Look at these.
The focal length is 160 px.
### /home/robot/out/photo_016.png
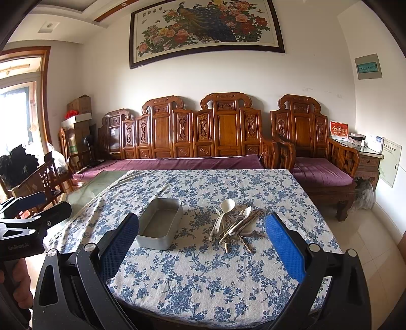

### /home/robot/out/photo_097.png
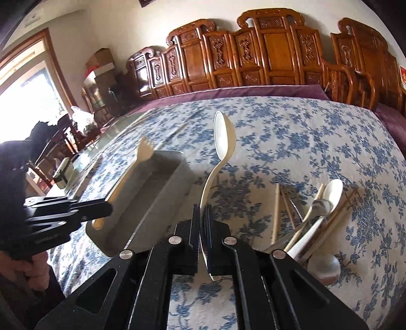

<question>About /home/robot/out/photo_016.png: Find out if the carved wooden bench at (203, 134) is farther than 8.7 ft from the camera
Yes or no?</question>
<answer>No.</answer>
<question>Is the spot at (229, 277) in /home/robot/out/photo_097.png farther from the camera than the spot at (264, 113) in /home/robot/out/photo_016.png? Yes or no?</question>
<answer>No.</answer>
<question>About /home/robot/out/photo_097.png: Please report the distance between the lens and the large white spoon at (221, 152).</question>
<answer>0.5 ft.</answer>
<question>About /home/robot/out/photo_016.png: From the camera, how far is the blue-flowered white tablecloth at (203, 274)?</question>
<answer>1.1 ft.</answer>
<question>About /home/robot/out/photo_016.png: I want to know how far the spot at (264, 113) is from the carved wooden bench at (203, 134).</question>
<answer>2.2 ft.</answer>
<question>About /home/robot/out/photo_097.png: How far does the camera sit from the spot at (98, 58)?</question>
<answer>4.2 ft.</answer>
